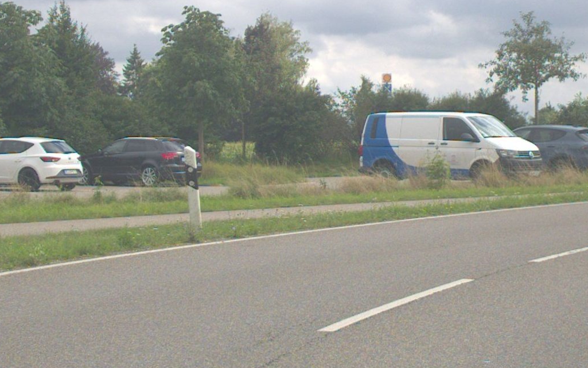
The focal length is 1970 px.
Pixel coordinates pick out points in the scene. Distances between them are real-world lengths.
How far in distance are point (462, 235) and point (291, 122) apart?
49.6 metres

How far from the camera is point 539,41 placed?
72238 mm

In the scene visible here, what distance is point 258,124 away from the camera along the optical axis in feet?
237

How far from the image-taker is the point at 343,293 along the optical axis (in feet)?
50.9

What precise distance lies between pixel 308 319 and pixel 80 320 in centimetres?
157

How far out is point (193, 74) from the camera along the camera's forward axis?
6011 cm

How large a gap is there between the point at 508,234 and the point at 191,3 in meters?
39.6

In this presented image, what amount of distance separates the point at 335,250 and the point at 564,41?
54553 millimetres

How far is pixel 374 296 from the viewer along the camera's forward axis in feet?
50.1

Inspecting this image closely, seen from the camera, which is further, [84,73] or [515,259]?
[84,73]

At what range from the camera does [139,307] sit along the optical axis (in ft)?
46.8

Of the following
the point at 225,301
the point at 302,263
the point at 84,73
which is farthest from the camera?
the point at 84,73

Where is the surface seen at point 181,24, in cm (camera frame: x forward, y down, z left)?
(6097, -492, 350)

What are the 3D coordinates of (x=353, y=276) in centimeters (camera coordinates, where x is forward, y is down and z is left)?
(1676, 78, -50)

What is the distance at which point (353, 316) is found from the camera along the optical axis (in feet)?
45.8

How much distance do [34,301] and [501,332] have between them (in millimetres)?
3665

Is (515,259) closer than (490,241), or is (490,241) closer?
(515,259)

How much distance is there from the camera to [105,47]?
7150 centimetres

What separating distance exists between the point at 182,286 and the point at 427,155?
34.7 meters

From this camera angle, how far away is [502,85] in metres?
73.5

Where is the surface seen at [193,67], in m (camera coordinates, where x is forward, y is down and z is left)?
(60.36, -3.56, 3.11)

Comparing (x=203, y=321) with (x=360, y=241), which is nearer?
(x=203, y=321)

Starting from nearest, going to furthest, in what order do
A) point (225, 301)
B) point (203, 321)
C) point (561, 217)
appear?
point (203, 321) → point (225, 301) → point (561, 217)
